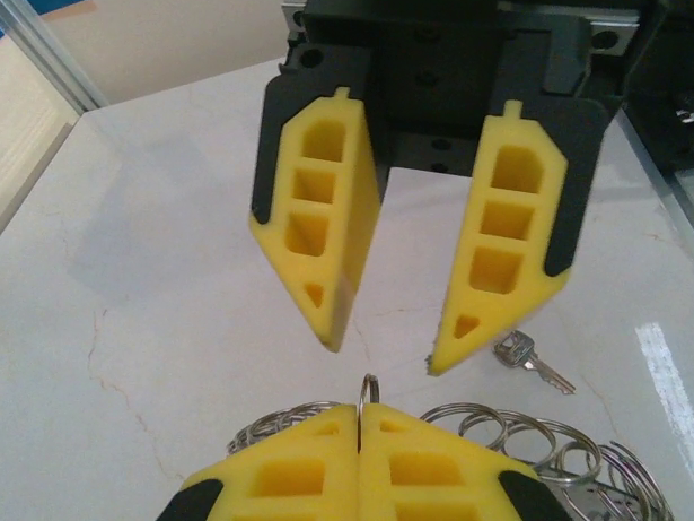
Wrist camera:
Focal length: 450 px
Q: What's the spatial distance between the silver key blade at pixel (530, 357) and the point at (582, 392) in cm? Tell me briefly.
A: ~3.4 cm
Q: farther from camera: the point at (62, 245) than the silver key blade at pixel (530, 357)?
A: yep
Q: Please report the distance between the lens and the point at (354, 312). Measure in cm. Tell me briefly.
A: 33.5 cm or so.
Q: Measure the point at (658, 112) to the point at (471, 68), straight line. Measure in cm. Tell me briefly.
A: roughly 32.8 cm
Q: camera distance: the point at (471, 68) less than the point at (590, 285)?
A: yep
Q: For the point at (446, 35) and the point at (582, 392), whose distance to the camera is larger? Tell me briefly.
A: The point at (582, 392) is deeper.
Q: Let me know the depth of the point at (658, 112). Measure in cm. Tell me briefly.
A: About 35.3 cm from the camera.
